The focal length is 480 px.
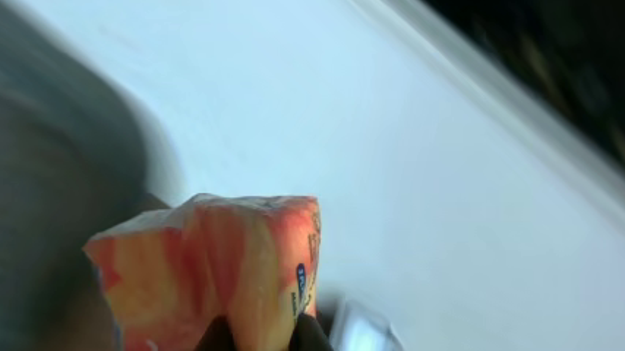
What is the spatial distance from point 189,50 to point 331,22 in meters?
0.143

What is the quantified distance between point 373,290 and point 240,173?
0.769 ft

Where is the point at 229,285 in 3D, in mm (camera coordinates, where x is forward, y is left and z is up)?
(82, 15, -19)

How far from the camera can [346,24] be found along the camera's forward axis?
0.469 meters

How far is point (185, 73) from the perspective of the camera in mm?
477

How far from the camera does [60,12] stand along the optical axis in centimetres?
43.9

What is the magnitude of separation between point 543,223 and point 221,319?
568 millimetres

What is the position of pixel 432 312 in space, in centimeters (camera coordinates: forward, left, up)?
(64.5, -15.4, -17.9)

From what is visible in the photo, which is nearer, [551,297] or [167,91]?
[167,91]

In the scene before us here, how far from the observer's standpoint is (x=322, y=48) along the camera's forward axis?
0.478m

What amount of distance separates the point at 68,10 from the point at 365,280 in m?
0.457

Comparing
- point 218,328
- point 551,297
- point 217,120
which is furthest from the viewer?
point 551,297

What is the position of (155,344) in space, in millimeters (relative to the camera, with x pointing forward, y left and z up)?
(101, 34, -37)

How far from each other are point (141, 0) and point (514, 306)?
576 millimetres

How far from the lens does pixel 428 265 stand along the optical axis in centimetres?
60.6

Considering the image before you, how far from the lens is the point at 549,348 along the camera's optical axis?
676mm

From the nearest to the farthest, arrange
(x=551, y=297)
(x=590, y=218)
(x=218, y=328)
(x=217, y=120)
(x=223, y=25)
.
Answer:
1. (x=218, y=328)
2. (x=223, y=25)
3. (x=217, y=120)
4. (x=590, y=218)
5. (x=551, y=297)

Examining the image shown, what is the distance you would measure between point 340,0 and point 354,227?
0.257 metres

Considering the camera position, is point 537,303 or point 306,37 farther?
point 537,303

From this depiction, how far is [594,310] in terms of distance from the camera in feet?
2.117

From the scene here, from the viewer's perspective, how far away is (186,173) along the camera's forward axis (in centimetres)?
53.1

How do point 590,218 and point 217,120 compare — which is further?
point 590,218

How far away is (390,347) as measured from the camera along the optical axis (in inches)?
24.36
